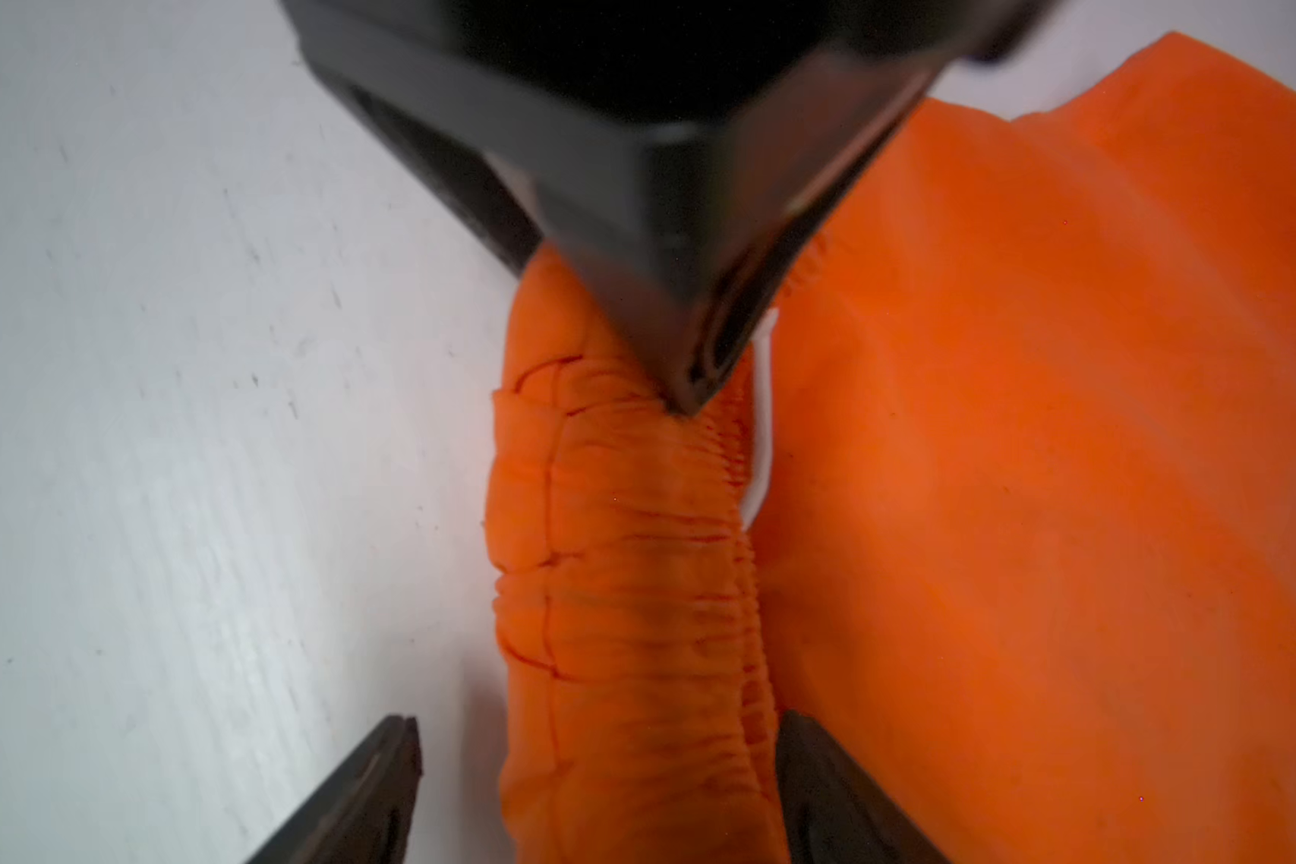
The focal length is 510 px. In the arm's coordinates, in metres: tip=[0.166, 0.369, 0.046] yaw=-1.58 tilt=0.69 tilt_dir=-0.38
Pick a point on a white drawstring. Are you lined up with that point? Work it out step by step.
White drawstring: at (755, 491)
Going straight down, the gripper lands at: (587, 745)
Offset right in the image ≈ 0.052 m
Offset up in the image ≈ 0.048 m
Image right, in the arm's axes = (cos(yaw), sin(yaw)) = (cos(-1.58), sin(-1.58)) = (-0.009, -1.000)
Image up, in the arm's axes = (-sin(yaw), cos(yaw)) = (1.000, -0.009)
Move = offset right × image right + offset up × image up = 0.052 × (-0.009, -1.000) + 0.048 × (1.000, -0.009) = (0.048, -0.052) m
New position = tip + move = (0.166, 0.369) + (0.048, -0.052) = (0.214, 0.317) m
Length of the move = √(0.048² + (-0.052)²) = 0.071 m
Lined up (within 0.02 m)? 0.071 ≥ 0.02, so no
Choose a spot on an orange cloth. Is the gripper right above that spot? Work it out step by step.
Orange cloth: at (1028, 593)
Going straight down, the gripper lands at: (587, 745)
Offset right in the image ≈ 0.154 m
Offset up in the image ≈ 0.022 m
Image right, in the arm's axes = (cos(yaw), sin(yaw)) = (cos(-1.58), sin(-1.58)) = (-0.009, -1.000)
Image up, in the arm's axes = (-sin(yaw), cos(yaw)) = (1.000, -0.009)
Move = offset right × image right + offset up × image up = 0.154 × (-0.009, -1.000) + 0.022 × (1.000, -0.009) = (0.021, -0.154) m
New position = tip + move = (0.166, 0.369) + (0.021, -0.154) = (0.187, 0.215) m
Length of the move = √(0.021² + (-0.154)²) = 0.155 m
Lined up (within 0.02 m)? 0.155 ≥ 0.02, so no
